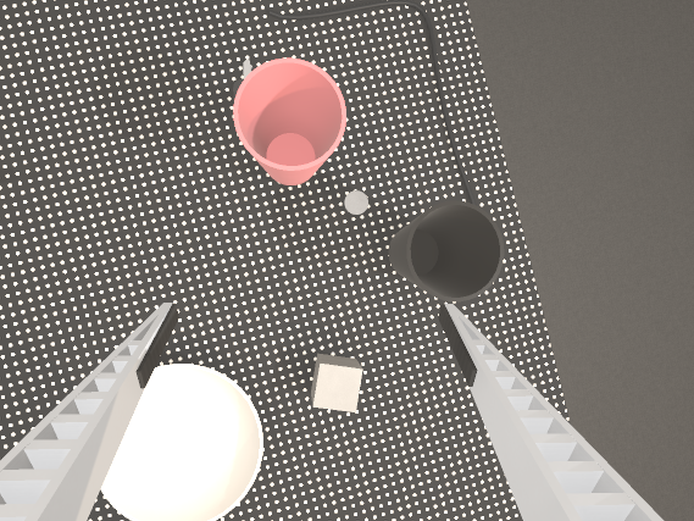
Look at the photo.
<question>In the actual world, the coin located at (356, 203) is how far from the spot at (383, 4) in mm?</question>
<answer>~187 mm</answer>
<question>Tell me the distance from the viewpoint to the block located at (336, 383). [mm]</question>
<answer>~331 mm</answer>
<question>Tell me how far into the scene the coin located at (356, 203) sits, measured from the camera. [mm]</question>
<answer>~365 mm</answer>
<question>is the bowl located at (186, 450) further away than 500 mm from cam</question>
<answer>no</answer>
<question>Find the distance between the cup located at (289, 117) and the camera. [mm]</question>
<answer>~323 mm</answer>
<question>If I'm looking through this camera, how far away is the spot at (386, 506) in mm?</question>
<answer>~374 mm</answer>
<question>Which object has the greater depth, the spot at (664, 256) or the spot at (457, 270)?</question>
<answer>the spot at (664, 256)</answer>
